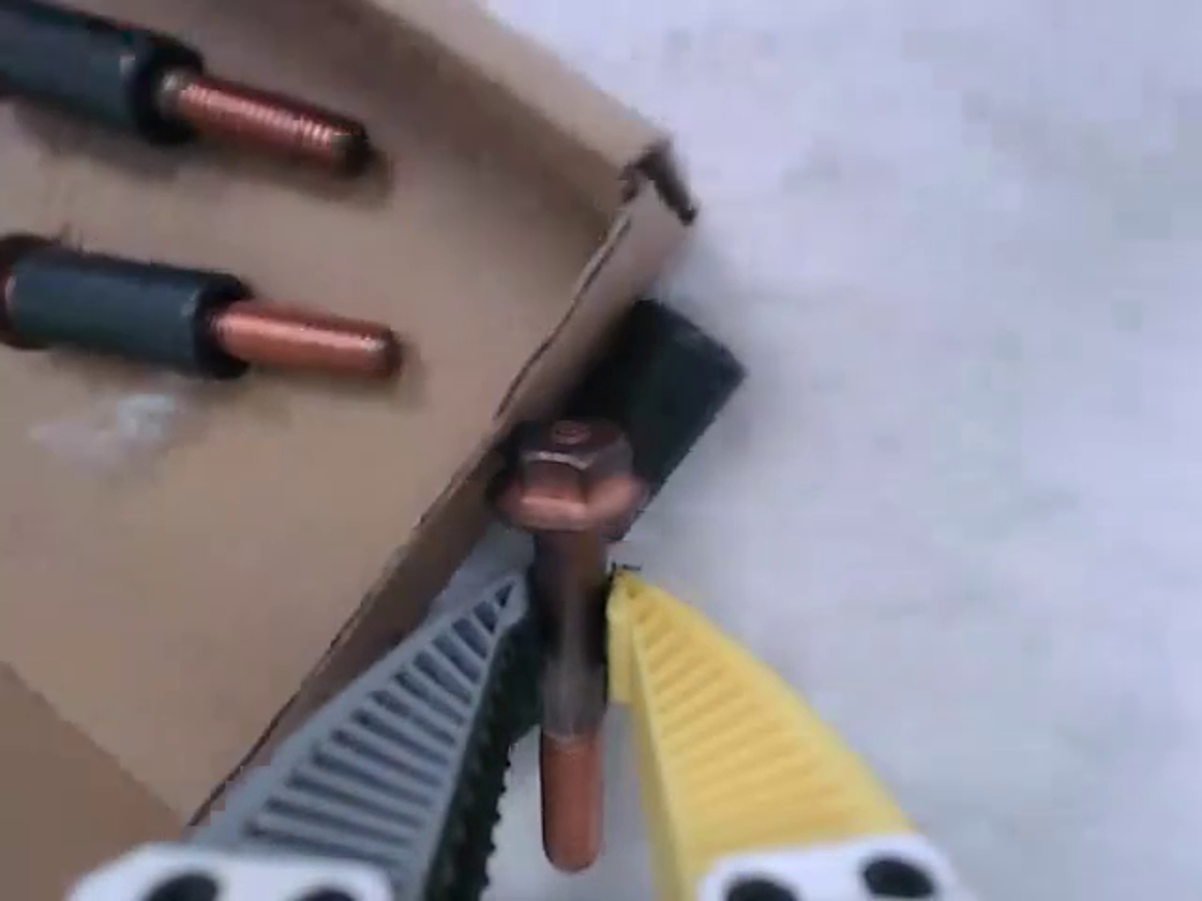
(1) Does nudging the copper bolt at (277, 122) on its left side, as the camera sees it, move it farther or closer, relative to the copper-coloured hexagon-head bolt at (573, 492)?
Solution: closer
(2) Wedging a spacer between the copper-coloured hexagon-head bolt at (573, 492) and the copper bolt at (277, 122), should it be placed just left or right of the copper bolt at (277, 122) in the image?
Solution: right
